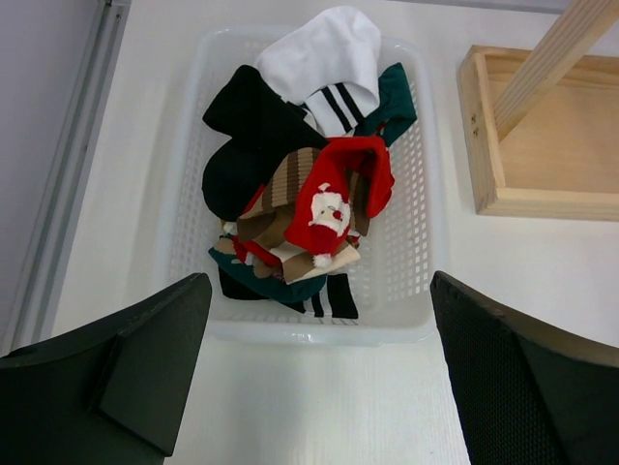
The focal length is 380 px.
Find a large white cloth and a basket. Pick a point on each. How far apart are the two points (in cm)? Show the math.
Large white cloth: pixel (321, 67), depth ≈ 45.0 cm
Basket: pixel (402, 249), depth ≈ 41.0 cm
Difference across the image ≈ 23.3 cm
Depth difference = 45.0 - 41.0 = 4.0 cm
Distance = sqrt(difference across the image^2 + depth difference^2) = sqrt(23.3^2 + 4.0^2) = 23.6 cm
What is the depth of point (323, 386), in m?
0.404
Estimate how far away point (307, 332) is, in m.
0.320
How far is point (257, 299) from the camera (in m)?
0.400
